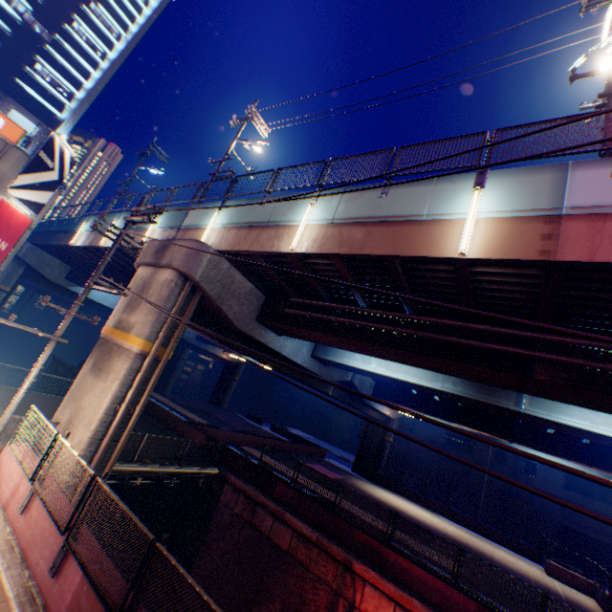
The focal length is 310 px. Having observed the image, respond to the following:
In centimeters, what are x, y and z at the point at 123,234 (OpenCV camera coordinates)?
(-676, -264, 1135)

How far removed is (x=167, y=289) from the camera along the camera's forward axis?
37.6 feet

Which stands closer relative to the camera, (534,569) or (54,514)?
(54,514)

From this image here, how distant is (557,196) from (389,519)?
12974 mm

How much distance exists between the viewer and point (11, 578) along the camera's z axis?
599 centimetres

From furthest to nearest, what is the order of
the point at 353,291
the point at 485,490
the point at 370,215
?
the point at 485,490 → the point at 353,291 → the point at 370,215

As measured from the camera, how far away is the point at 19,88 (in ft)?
116

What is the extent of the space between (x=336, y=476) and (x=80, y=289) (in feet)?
101

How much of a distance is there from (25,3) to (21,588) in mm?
55927

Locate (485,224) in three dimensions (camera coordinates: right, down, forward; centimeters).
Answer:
(417, -190, 711)

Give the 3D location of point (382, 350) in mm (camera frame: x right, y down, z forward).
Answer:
(2846, 1644, 11312)

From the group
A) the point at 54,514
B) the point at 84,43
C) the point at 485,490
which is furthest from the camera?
the point at 84,43

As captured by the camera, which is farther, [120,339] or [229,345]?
[229,345]

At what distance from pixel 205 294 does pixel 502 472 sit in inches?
1717

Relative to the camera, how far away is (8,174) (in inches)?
622

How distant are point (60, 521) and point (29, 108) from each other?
49.3m

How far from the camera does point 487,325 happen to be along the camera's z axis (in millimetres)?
9008

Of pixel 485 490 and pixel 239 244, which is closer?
pixel 239 244

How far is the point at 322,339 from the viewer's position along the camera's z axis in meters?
13.4

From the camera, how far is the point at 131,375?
10719mm

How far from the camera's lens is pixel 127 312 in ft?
39.5

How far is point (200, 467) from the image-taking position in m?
16.3

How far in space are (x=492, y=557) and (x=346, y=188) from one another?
26585 mm
